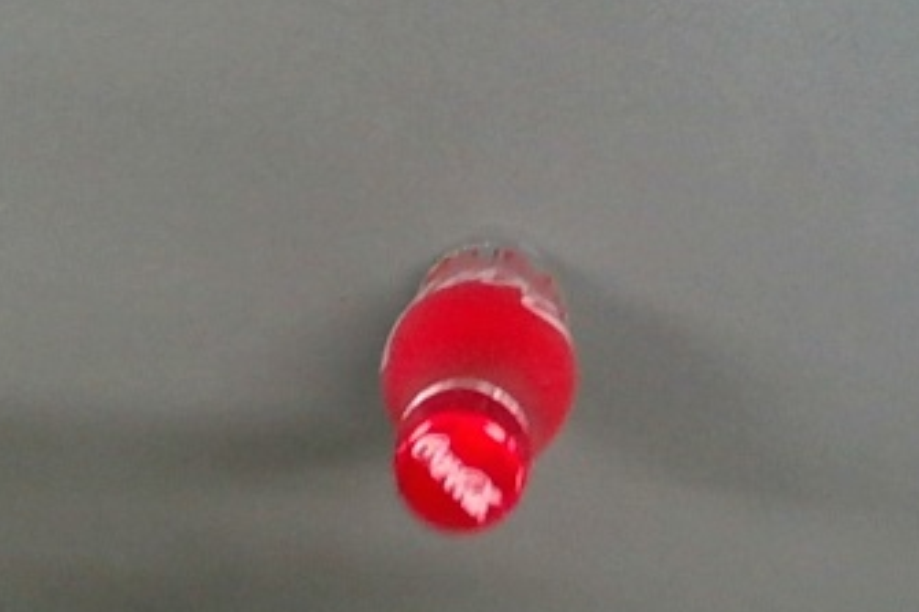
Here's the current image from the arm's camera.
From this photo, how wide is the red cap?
Just about 26 mm.
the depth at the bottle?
About 241 mm from the camera.
